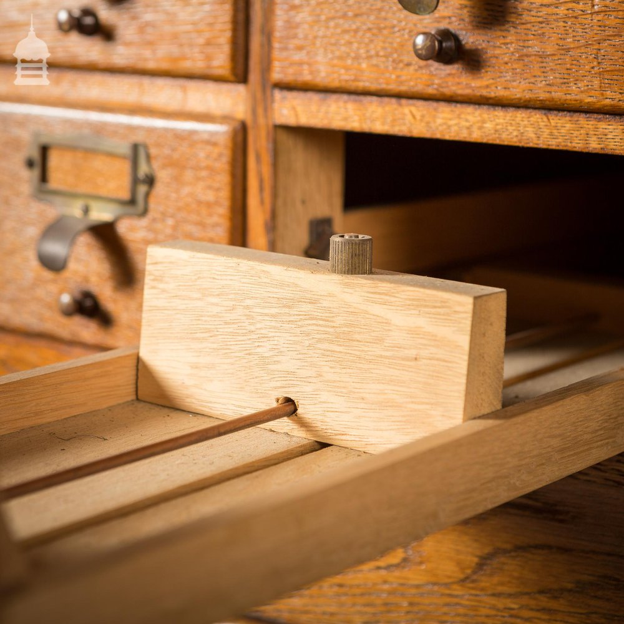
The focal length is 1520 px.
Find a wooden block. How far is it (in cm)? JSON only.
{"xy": [318, 344], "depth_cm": 52.2}
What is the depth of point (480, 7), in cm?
57.2
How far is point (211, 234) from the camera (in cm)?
65.9
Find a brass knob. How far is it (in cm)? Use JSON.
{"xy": [437, 46], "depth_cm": 57.2}
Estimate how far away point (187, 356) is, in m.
0.561
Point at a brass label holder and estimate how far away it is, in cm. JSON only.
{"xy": [85, 203], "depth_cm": 69.8}
